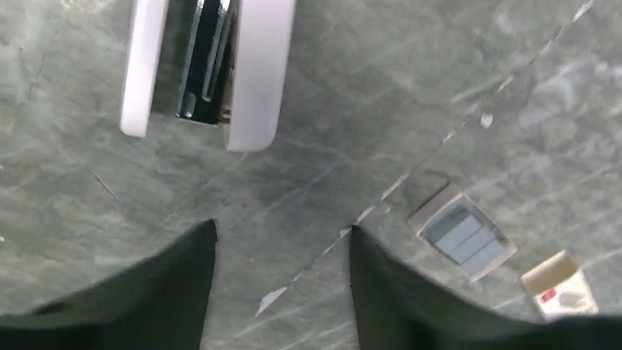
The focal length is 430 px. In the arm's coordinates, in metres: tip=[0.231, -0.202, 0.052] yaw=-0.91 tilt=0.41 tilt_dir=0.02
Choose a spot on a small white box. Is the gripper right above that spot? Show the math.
Small white box: pixel (556, 284)
Where the gripper would land: (260, 171)
Error right in the picture ≈ 0.167 m
Error up in the picture ≈ -0.087 m
Picture right, in the arm's axes = (cos(yaw), sin(yaw)) = (cos(-0.91), sin(-0.91)) = (0.614, -0.790)
Picture up, in the arm's axes = (-sin(yaw), cos(yaw)) = (0.790, 0.614)
Move = error right × picture right + error up × picture up = 0.167 × (0.614, -0.790) + (-0.087) × (0.790, 0.614) = (0.034, -0.185) m
Target = tip + move = (0.231, -0.202) + (0.034, -0.185) = (0.265, -0.387) m
Length of the move = √(0.034² + (-0.185)²) = 0.188 m
Lined up (within 0.02 m)? 0.188 ≥ 0.02, so no
